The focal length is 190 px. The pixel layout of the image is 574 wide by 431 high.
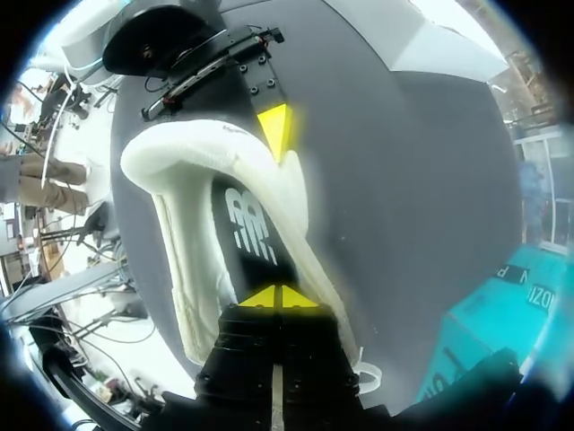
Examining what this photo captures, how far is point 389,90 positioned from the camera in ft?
0.48

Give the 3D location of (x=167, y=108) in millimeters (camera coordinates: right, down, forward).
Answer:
(-106, -102, 131)

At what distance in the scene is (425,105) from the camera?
0.14 metres

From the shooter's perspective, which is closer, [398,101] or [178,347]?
[398,101]

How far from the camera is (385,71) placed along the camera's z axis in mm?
145

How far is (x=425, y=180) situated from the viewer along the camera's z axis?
0.15 metres

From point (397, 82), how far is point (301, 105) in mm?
125

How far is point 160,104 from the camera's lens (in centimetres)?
12.4

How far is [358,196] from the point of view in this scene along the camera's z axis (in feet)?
0.53

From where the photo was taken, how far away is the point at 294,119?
6.33 inches

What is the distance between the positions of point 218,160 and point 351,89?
0.17m

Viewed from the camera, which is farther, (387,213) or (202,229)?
(387,213)

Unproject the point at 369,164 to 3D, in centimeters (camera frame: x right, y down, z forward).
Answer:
(8.1, -4.9, 15.8)

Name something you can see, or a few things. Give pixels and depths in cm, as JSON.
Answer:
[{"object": "insole", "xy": [252, 237], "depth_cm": 12.5}]

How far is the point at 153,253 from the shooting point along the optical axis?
0.615 ft

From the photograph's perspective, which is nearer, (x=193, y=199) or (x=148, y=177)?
(x=148, y=177)

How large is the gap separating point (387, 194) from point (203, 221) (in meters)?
0.16

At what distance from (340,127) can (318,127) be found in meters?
0.02
